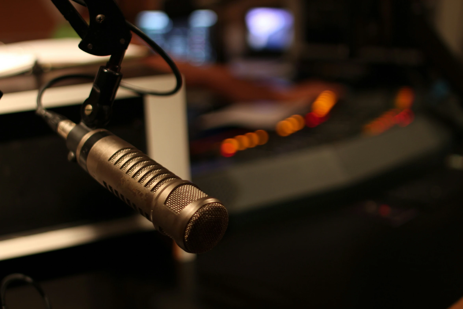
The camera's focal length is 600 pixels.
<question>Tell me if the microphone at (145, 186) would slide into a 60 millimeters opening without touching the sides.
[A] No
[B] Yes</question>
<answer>[B] Yes</answer>
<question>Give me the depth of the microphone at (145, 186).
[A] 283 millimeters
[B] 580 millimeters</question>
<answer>[B] 580 millimeters</answer>
